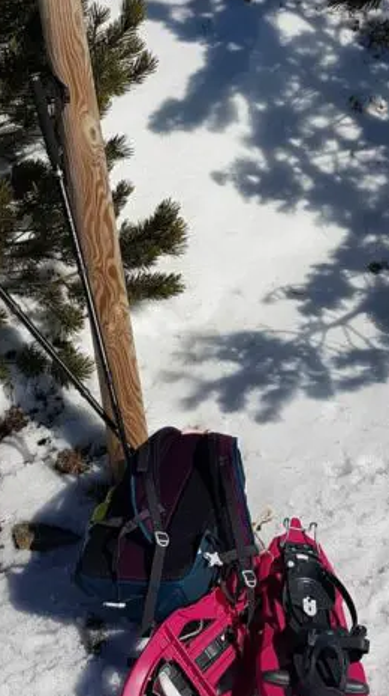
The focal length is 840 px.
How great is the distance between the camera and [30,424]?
174 inches

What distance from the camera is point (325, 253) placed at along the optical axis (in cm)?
502

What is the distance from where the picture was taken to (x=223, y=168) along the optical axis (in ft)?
17.4

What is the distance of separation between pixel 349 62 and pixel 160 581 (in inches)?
159

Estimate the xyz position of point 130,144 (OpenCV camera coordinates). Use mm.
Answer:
(-409, -1309, 5241)

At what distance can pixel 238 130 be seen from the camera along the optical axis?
5.45 metres

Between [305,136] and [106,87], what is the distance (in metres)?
2.08

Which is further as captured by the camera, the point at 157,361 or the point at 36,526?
the point at 157,361

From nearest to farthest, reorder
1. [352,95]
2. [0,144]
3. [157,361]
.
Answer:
[0,144] < [157,361] < [352,95]

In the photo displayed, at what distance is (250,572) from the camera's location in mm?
3079

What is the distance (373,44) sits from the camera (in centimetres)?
574

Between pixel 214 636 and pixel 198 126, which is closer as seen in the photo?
pixel 214 636

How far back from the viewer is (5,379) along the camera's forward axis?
161 inches

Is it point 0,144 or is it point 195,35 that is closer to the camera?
point 0,144

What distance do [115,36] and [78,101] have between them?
80 cm

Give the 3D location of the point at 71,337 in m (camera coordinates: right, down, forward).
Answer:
(-0.66, -0.07, 4.50)

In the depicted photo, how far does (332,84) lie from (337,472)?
2900 millimetres

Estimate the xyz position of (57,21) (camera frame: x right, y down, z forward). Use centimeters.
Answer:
(-53, -125, 306)

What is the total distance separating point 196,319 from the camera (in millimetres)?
4852

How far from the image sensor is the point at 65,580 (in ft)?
12.2

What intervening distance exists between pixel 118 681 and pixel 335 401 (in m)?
1.69

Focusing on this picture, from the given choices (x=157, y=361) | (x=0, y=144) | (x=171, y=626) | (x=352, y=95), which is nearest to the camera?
(x=171, y=626)

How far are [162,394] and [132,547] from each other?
4.62 ft
